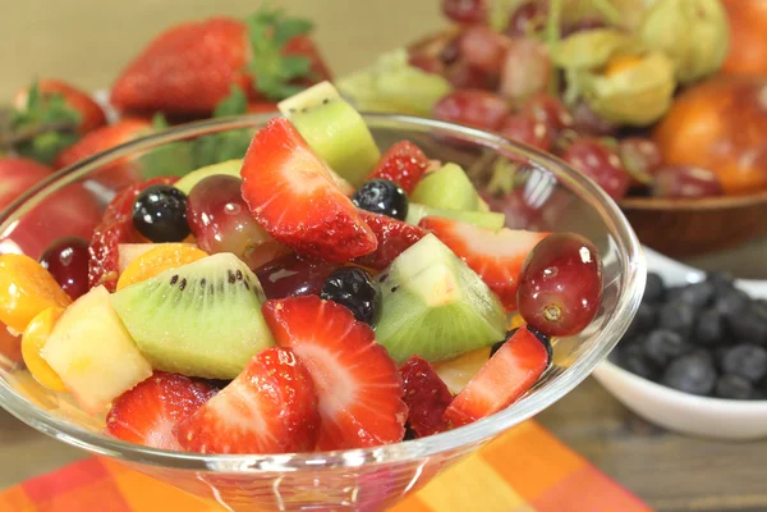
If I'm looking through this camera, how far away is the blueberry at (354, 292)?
27.4cm
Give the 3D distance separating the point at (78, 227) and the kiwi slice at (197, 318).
7.2cm
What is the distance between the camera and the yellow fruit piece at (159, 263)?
29.1cm
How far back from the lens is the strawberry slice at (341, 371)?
26.3cm
